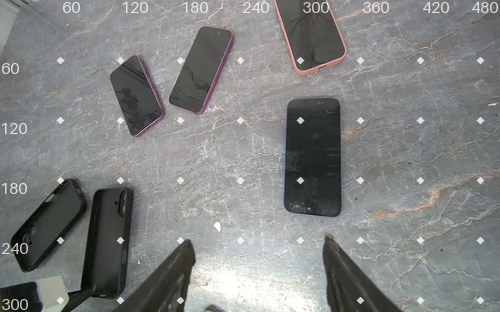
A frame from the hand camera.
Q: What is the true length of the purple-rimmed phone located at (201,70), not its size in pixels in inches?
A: 5.8
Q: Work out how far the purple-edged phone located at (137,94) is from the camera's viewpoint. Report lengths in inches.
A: 12.7
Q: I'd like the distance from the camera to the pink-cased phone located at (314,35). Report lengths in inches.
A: 10.4
